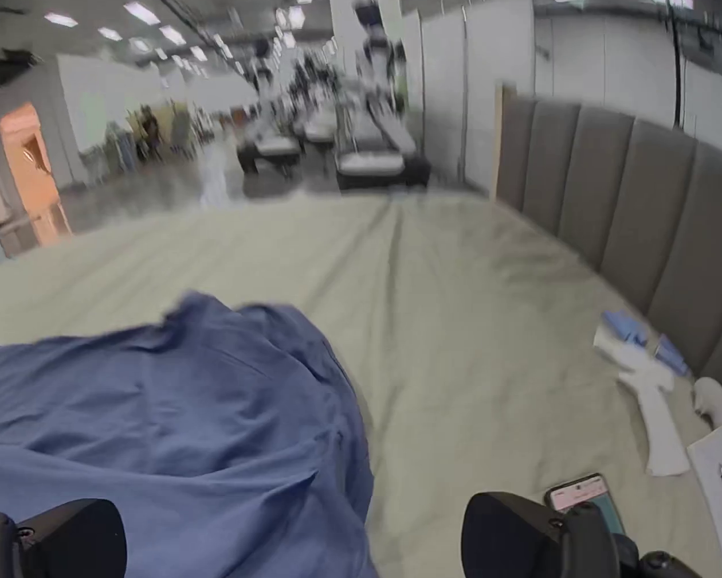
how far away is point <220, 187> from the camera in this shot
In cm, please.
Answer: Estimated at 333.5 cm.
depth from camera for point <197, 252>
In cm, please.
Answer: Roughly 58.4 cm.
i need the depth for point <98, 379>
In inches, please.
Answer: That's 10.5 in.
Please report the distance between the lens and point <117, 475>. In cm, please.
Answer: Looks like 17.7 cm.
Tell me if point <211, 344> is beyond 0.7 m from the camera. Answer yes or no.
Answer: No.
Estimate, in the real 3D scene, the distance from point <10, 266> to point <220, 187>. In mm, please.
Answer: roughly 2927 mm
